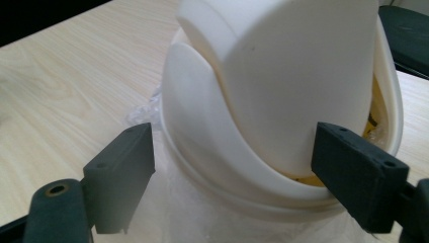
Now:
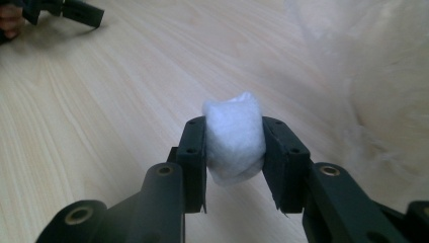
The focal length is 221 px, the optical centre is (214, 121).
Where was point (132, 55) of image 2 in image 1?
[23, 153]
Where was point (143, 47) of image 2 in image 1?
[35, 143]
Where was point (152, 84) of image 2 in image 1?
[38, 182]
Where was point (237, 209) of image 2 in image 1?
out of view
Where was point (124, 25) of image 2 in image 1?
[20, 121]
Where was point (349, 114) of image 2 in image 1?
[187, 192]
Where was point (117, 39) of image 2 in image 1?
[11, 137]
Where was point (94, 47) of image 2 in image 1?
out of view
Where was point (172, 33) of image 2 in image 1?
[63, 128]
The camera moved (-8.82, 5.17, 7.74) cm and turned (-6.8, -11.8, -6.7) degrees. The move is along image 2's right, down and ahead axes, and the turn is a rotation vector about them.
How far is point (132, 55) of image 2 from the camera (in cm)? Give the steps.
Match in image 1: (23, 153)
Lens distortion: small
Corrected for the turn = (23, 153) rotated by (6.8, 11.8, 6.7) degrees = (91, 107)
Parallax in y = 107 - 55 = 52 px
Pixels from centre = 107 - 121 = -14 px
Depth = (focal length · move down - pixels from centre · move ahead) / parallax = (221 · 5.17 - (-14) · 7.74) / 52 = (1142.57 - (-108.36)) / 52 = 1250.93 / 52 = 24.1 cm
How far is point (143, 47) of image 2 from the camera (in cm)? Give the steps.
Match in image 1: (35, 143)
Lens distortion: small
Corrected for the turn = (35, 143) rotated by (6.8, 11.8, 6.7) degrees = (101, 100)
Parallax in y = 100 - 47 = 53 px
Pixels from centre = 100 - 121 = -21 px
Depth = (focal length · move down - pixels from centre · move ahead) / parallax = (221 · 5.17 - (-21) · 7.74) / 53 = (1142.57 - (-162.54)) / 53 = 1305.11 / 53 = 24.6 cm
